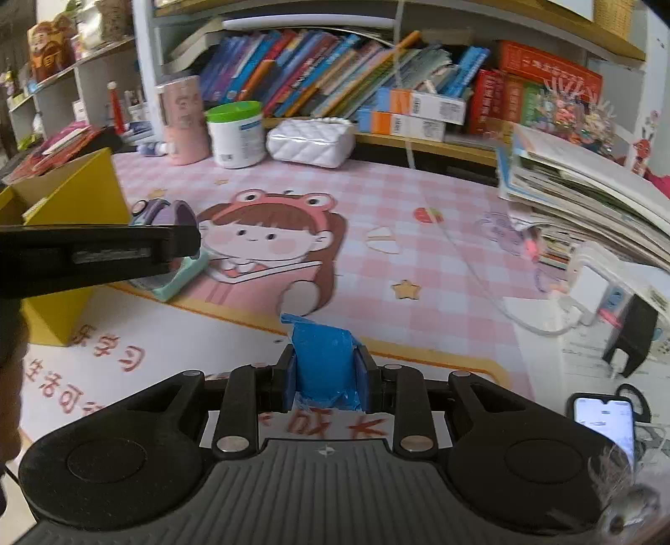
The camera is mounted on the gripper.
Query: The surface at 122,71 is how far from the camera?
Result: Around 71.5 centimetres.
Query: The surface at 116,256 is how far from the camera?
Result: Around 8.8 centimetres.
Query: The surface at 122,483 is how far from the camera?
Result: Around 3.6 centimetres.
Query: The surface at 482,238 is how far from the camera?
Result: Around 34.7 centimetres.
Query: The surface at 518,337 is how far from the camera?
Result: Around 24.0 centimetres.
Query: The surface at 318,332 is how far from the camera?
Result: Around 13.8 centimetres.
